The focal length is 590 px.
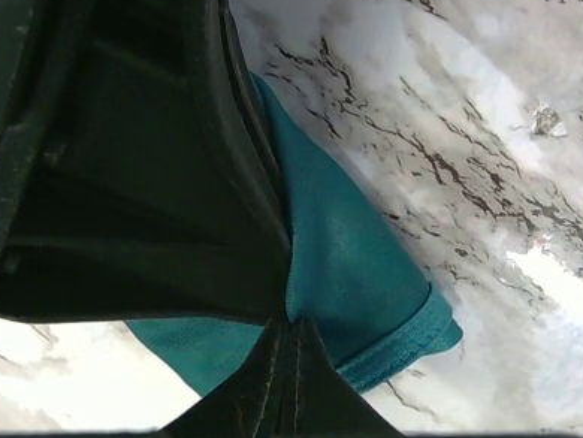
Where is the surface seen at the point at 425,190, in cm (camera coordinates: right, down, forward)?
(3.3, -0.7, 14.6)

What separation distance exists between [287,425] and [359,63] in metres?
0.088

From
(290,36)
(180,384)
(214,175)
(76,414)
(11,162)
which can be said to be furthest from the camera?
(76,414)

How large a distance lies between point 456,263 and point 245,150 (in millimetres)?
72

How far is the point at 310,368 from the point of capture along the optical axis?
0.349 ft

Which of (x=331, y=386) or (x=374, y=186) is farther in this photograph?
(x=374, y=186)

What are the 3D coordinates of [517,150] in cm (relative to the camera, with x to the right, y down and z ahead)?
(5.2, -1.6, 13.5)

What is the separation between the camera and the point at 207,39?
84 millimetres

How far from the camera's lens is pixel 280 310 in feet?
0.465

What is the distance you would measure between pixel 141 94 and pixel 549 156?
0.298 ft

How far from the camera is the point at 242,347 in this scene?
173 millimetres

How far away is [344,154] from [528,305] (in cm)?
6.2

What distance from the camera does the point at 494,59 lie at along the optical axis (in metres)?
0.128

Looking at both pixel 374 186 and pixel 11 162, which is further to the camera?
pixel 374 186

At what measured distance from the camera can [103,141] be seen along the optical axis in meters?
0.104

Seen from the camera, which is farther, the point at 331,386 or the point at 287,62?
the point at 287,62

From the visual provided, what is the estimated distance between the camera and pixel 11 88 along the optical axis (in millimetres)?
77

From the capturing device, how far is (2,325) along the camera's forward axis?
220 millimetres

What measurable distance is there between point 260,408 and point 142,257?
51 millimetres

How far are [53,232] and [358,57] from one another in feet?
0.253

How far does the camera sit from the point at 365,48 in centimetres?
13.6

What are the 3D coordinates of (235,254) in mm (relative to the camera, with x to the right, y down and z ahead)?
(-12, 8, 127)

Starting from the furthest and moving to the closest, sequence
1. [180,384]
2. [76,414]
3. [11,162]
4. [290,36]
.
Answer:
[76,414] > [180,384] > [290,36] > [11,162]
